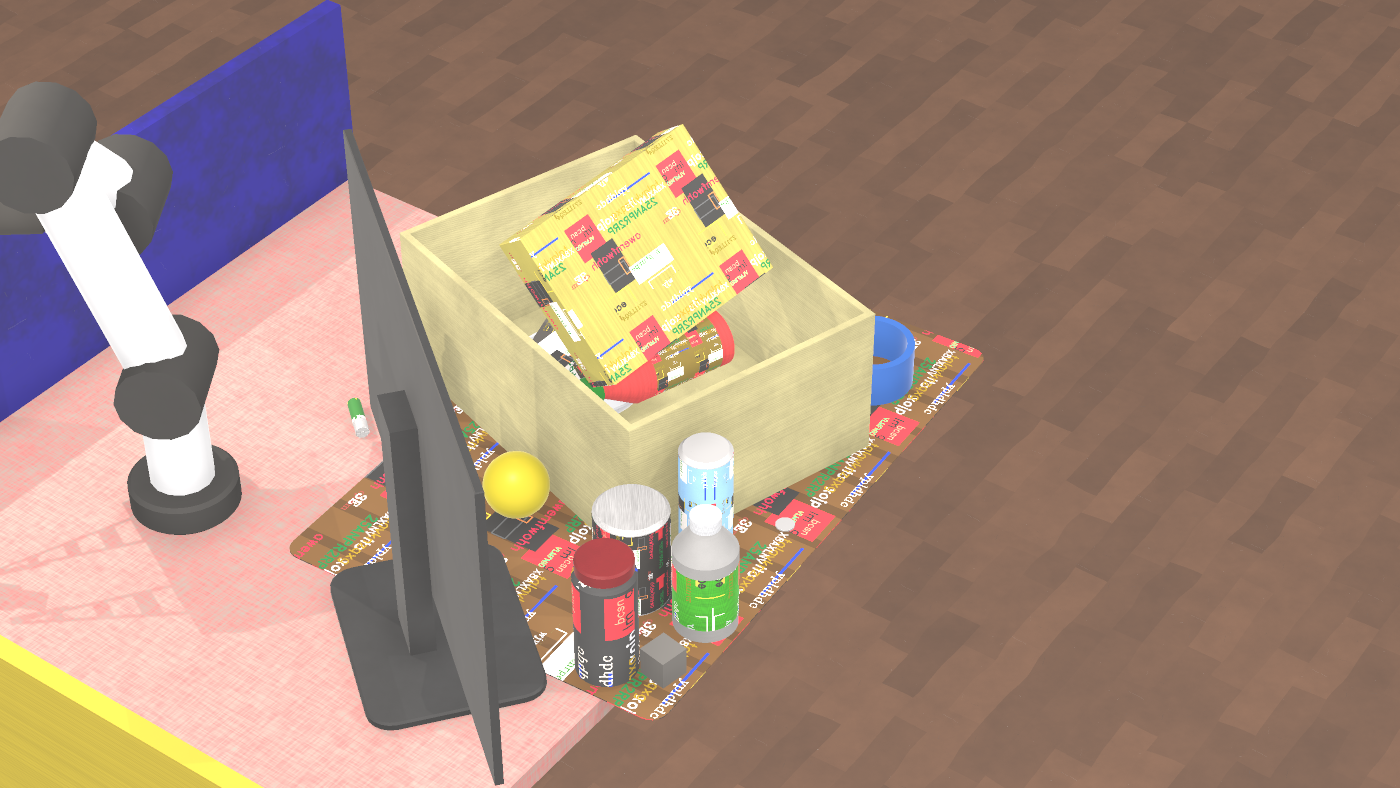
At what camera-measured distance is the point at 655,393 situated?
274.4 centimetres

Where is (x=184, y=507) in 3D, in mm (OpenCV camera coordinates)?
(-505, 111, 2647)

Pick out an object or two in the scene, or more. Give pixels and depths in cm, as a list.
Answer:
- box [636, 256]: 266.1 cm
- battery [358, 417]: 278.7 cm

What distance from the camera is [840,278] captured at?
158.67 inches

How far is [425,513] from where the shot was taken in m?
2.428

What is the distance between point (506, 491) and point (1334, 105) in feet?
7.253

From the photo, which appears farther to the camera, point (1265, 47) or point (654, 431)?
point (1265, 47)

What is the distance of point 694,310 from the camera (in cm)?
268.4

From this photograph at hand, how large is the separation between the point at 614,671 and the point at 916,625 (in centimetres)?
103.3

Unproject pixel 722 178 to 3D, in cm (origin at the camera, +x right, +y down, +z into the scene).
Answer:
(3.5, -33.8, 423.5)

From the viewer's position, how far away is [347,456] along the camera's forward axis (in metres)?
2.761

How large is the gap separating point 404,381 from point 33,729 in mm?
448

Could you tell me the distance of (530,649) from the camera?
252.7cm

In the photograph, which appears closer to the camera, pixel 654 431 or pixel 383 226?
pixel 383 226

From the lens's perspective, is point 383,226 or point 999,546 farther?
point 999,546

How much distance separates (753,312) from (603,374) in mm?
250

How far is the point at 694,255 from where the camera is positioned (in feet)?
8.813

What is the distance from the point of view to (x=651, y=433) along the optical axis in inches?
100.23
